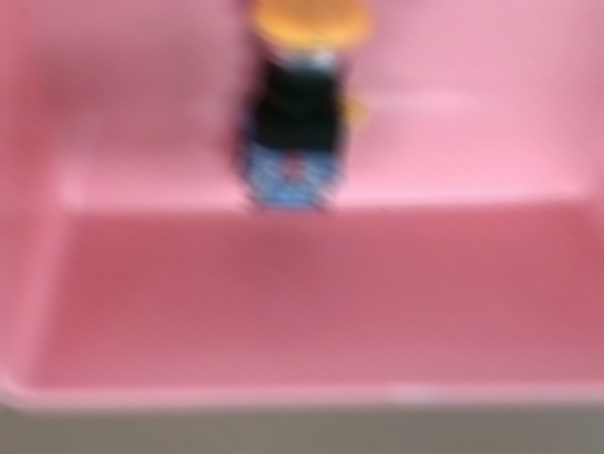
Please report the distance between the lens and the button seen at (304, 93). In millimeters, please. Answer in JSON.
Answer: {"result_mm": 301}
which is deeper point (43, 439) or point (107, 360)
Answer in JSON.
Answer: {"result": "point (43, 439)"}
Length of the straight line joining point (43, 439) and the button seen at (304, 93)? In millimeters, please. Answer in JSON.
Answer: {"result_mm": 255}
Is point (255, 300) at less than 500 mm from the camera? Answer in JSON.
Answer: {"result": true}
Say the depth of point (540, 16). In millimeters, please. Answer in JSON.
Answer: {"result_mm": 324}
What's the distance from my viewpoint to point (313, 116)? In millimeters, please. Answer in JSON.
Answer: {"result_mm": 311}
